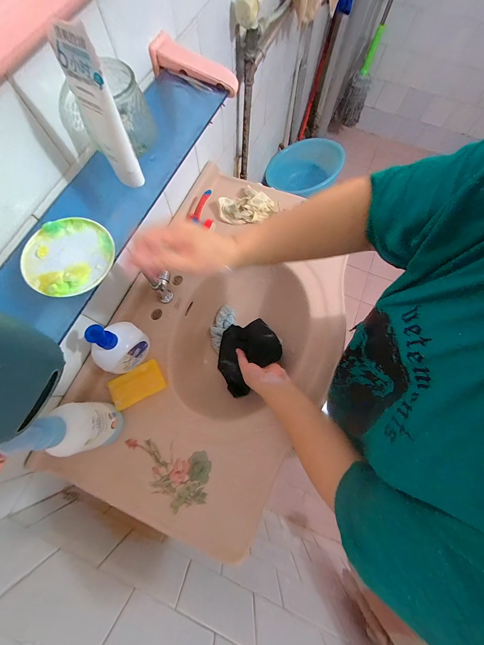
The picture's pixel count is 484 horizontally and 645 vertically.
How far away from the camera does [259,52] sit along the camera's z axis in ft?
2.024

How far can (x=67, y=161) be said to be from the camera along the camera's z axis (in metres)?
0.326

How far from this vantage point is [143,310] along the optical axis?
56.7 centimetres

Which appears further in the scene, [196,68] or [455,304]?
[196,68]

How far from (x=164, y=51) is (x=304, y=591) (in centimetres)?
111.1

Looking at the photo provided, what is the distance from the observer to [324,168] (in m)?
1.101

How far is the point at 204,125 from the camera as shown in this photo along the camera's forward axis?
1.196ft

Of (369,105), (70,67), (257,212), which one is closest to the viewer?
(70,67)

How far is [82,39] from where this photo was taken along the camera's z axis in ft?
0.651

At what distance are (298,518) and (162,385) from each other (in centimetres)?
89.8

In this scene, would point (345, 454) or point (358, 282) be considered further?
point (358, 282)

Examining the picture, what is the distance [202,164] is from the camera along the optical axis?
0.642 meters

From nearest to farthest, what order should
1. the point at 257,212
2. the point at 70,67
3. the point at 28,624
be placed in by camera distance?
1. the point at 70,67
2. the point at 28,624
3. the point at 257,212

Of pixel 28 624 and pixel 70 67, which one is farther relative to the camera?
pixel 28 624

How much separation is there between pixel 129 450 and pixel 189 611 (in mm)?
285

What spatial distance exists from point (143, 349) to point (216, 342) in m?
0.207

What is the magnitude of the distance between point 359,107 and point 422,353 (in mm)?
1896

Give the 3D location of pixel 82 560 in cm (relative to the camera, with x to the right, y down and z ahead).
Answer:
(-28.2, 42.0, 44.7)

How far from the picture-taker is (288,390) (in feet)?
1.463

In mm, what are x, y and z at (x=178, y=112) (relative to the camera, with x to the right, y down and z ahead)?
(-94, -313, 377)

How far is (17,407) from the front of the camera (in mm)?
225

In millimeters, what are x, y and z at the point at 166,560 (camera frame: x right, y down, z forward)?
(-157, 493, 523)

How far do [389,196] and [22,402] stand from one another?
430 millimetres
